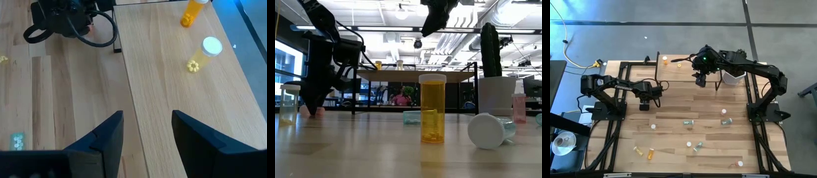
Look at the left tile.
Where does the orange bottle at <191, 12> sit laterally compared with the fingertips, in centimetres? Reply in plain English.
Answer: Laterally, the orange bottle at <191, 12> lies away from the gripper tips by 8.2 cm right.
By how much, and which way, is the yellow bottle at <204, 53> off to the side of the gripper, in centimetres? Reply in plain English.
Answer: The left/right gap between the gripper fingers and the yellow bottle at <204, 53> measures 8.0 cm right.
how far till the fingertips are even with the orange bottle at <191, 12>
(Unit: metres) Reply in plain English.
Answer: Looking down the gripper's axis, the fingertips are behind the orange bottle at <191, 12> by 0.198 m.
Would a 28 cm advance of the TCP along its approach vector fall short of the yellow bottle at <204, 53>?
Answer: No.
